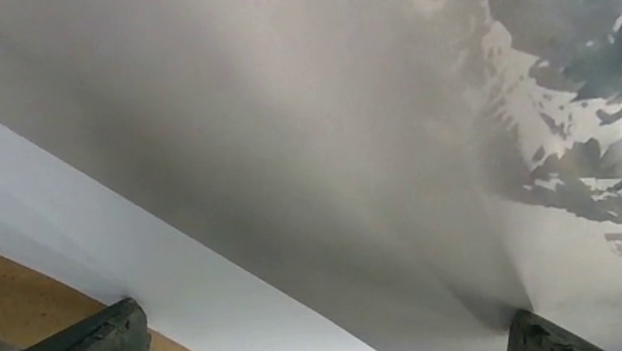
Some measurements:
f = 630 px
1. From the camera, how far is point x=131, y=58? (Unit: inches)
4.6 inches
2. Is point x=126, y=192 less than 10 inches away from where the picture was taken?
Yep
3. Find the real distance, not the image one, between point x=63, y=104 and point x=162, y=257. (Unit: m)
0.042 metres
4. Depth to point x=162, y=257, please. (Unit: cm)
14.4 centimetres
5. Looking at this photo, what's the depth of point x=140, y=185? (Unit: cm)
13.3 centimetres
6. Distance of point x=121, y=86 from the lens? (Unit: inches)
4.7 inches
